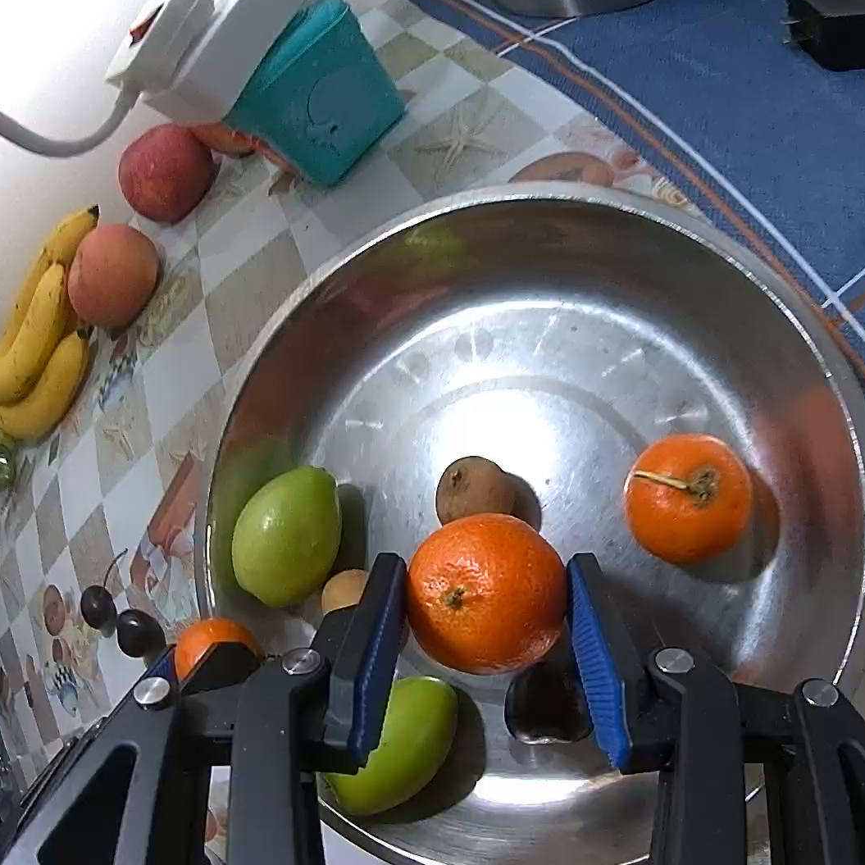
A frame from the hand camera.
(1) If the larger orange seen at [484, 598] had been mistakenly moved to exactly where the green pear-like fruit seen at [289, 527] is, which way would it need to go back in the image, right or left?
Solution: Right
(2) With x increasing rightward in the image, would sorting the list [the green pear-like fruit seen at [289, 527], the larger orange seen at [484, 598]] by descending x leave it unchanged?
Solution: No
